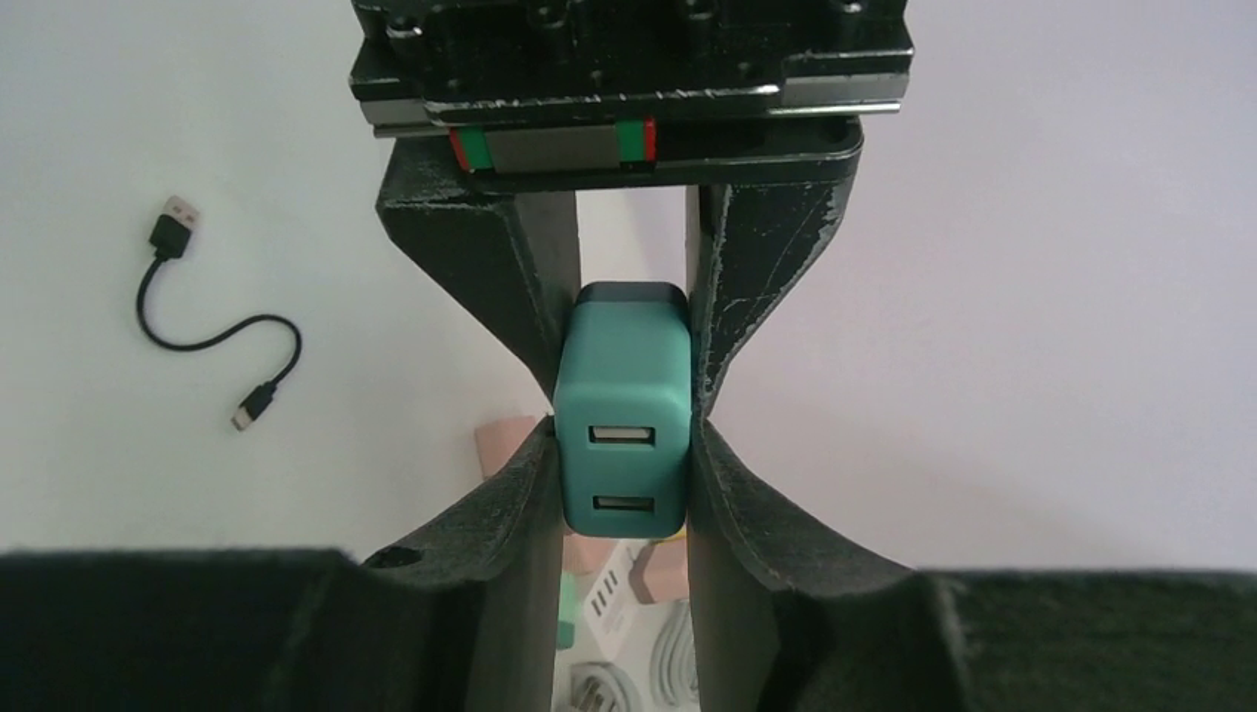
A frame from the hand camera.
How wide does the teal plug at (621, 393) measure?
=> ~25 millimetres
How long is the teal plug at (621, 393), measured along its longest visible side?
=> ~54 millimetres
How far off is the teal plug at (621, 393) from whoever took this picture?
=> ~116 millimetres
